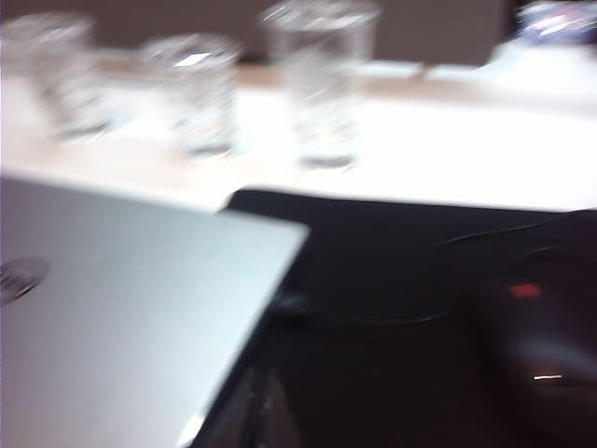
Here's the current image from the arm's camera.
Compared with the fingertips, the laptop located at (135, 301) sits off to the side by 9 centimetres to the left.
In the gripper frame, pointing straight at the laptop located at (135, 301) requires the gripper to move down.
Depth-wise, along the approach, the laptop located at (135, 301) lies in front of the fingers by 13 centimetres.
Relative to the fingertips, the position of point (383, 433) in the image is lower.
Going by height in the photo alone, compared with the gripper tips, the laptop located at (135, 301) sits higher.
